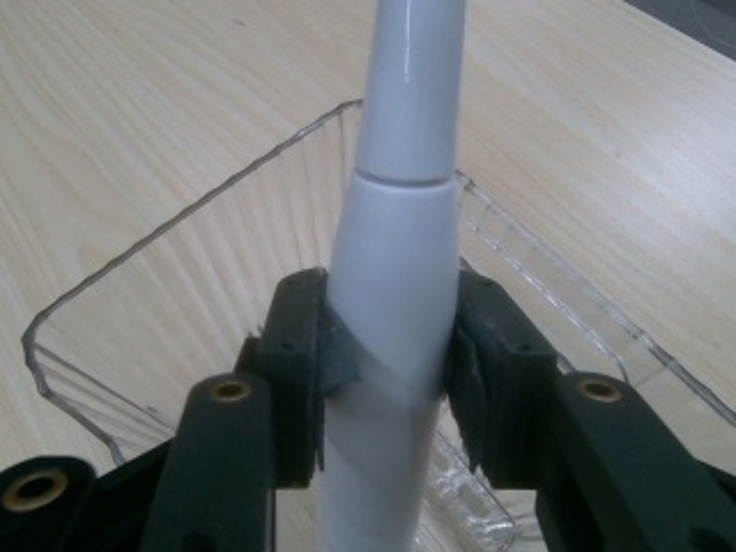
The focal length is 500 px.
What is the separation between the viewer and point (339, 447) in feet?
0.320

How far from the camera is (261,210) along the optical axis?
24.0 centimetres

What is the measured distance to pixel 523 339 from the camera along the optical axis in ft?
0.256

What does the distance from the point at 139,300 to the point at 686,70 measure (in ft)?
1.067

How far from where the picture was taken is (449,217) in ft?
0.273

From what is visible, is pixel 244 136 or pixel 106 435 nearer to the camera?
pixel 106 435

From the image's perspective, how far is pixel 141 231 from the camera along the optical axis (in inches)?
9.15

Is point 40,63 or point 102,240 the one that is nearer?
point 102,240

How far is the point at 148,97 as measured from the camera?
0.904 ft

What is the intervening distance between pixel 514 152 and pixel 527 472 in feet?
0.704

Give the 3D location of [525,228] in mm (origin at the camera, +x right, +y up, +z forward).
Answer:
(72, 22, 236)

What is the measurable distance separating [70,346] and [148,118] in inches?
5.25

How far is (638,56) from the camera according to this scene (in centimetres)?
30.5

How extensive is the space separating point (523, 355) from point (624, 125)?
0.824 feet

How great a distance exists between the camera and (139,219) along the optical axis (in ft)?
0.773

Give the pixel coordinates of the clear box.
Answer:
(136, 286)

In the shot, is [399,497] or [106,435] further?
[106,435]

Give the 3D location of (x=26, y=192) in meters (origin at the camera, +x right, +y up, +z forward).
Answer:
(-0.172, 0.042, 0.241)
